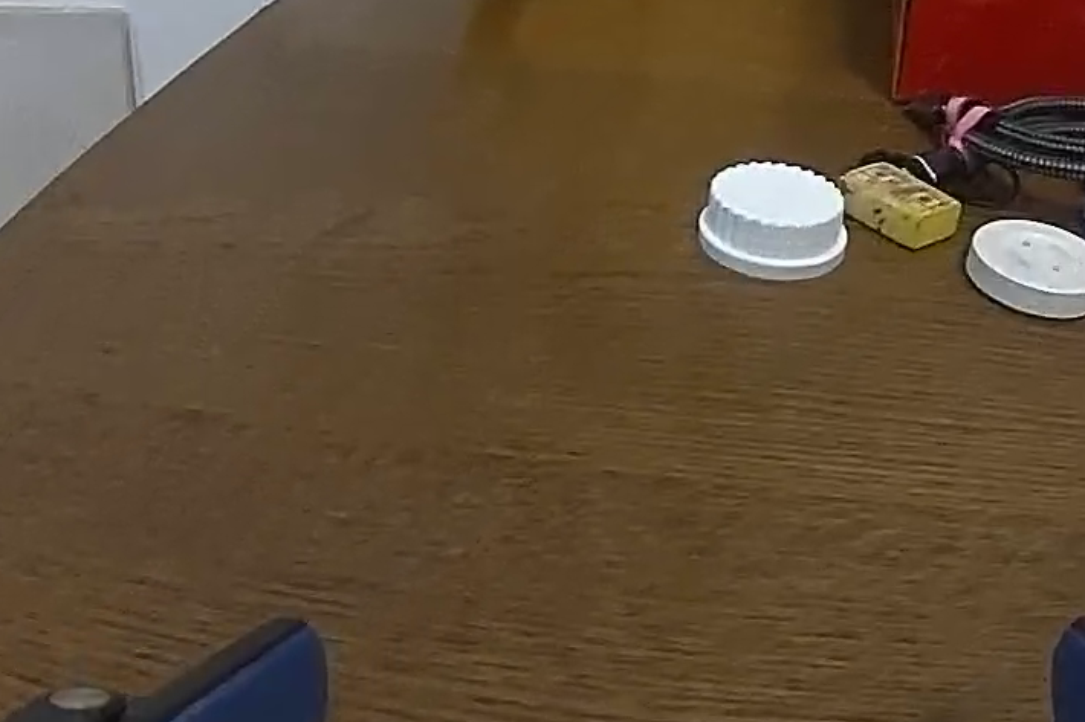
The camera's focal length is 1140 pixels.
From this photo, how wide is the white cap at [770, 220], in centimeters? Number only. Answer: 3.9
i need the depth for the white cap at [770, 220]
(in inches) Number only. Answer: 11.7
